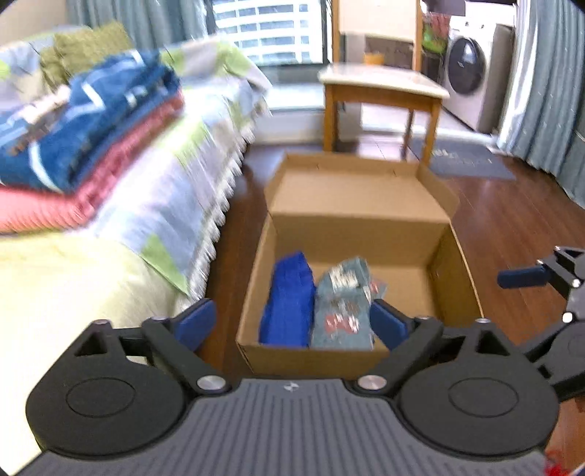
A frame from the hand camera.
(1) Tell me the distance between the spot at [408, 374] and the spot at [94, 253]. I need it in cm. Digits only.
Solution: 31.6
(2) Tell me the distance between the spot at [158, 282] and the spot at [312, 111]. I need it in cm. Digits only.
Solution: 108.6
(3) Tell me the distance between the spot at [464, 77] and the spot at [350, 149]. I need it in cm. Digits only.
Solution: 105.8
